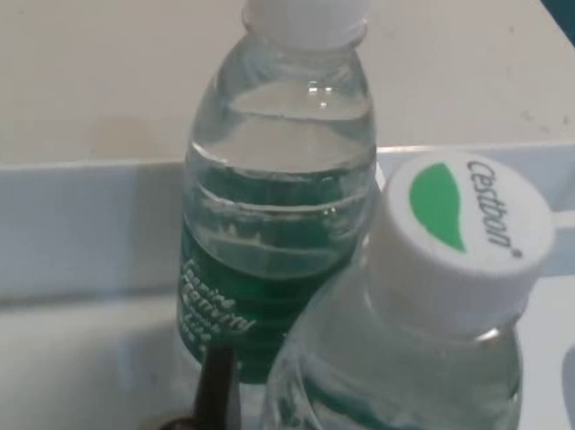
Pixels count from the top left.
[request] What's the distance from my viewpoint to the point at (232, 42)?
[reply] The point at (232, 42) sits about 50.5 cm away.
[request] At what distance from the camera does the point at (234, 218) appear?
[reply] 23.5 cm or so.
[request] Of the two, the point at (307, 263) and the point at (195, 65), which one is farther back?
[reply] I'd go with the point at (195, 65).
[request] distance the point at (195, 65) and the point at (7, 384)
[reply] It comes to 24.0 cm.
